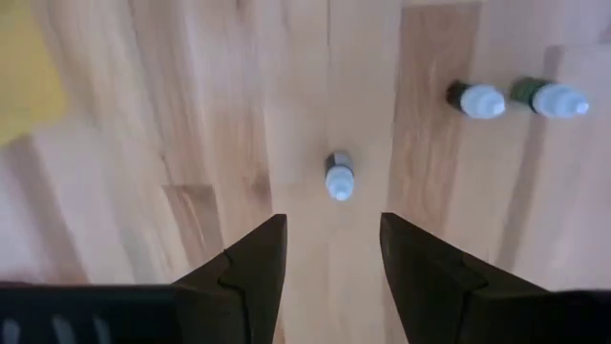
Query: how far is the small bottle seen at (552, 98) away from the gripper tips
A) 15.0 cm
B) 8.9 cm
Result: A
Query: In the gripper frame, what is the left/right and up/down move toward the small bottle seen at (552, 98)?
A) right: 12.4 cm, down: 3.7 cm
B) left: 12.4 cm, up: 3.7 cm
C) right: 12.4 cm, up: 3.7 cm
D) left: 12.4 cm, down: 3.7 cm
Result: C
